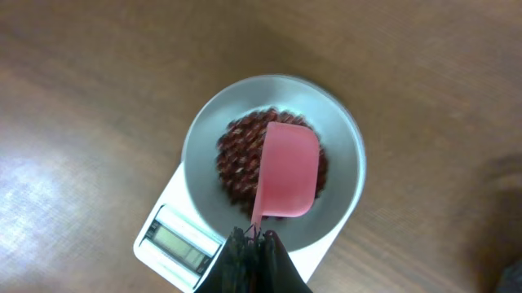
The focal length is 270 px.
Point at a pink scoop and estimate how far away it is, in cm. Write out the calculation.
Location: (285, 195)
Endpoints: (281, 217), (296, 125)
Span in pixels = sqrt((296 - 281)^2 + (217 - 125)^2) = 93 px
True span ≈ 4.1 cm
Depth = focal length * true span / span in pixels = 270 * 4.1 / 93 = 11.9 cm
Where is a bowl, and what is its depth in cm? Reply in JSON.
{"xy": [283, 92], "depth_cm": 19.9}
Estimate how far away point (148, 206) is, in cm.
27.2
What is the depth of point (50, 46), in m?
0.298
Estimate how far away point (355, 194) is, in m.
0.172
